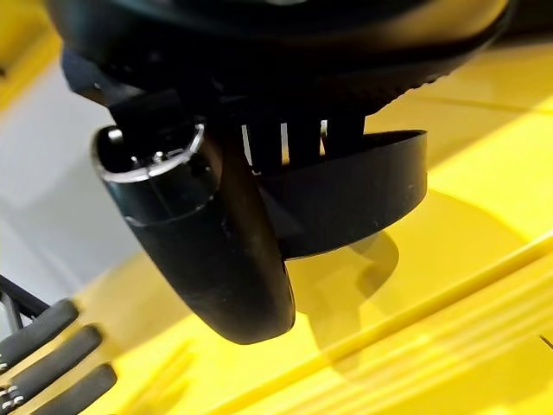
> How far does the camera sit from the spot at <402, 184>?
(a) 14 cm (b) 5 cm (c) 9 cm
(c) 9 cm
> Give me the range from the camera to the spot at <104, 83>.
(a) 1 cm (b) 3 cm (c) 5 cm
(c) 5 cm
> Depth comparison between the spot at <327, 242> and the spot at <101, 382>: which is farther?
(a) the spot at <327, 242> (b) the spot at <101, 382>
(b) the spot at <101, 382>
> What's the 3D distance the spot at <101, 382> to the spot at <327, 242>?
(a) 17 cm (b) 31 cm
(a) 17 cm
> Give me the depth of the spot at <251, 185>.
(a) 7 cm (b) 10 cm
(a) 7 cm
> Given the spot at <424, 386> and the spot at <223, 333>, return the one closer to the camera.
(a) the spot at <223, 333> (b) the spot at <424, 386>
(a) the spot at <223, 333>
